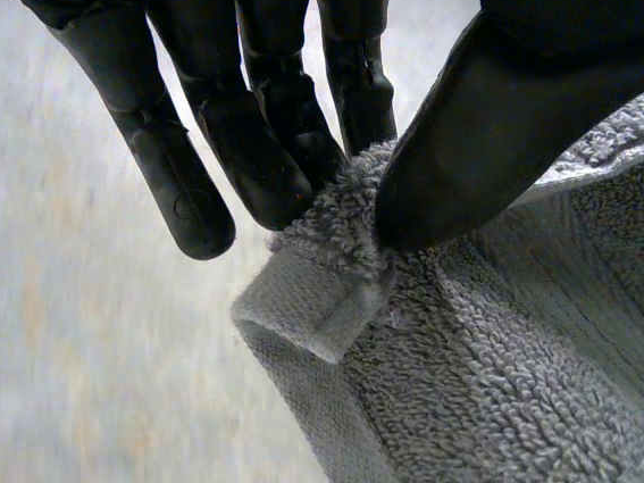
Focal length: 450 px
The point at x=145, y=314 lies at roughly 55.7 cm from the camera.
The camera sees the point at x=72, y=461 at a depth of 47.9 cm.
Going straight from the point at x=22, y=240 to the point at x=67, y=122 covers 17.3 cm.
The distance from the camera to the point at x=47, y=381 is 49.4 cm.
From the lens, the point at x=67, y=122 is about 60.6 cm away.
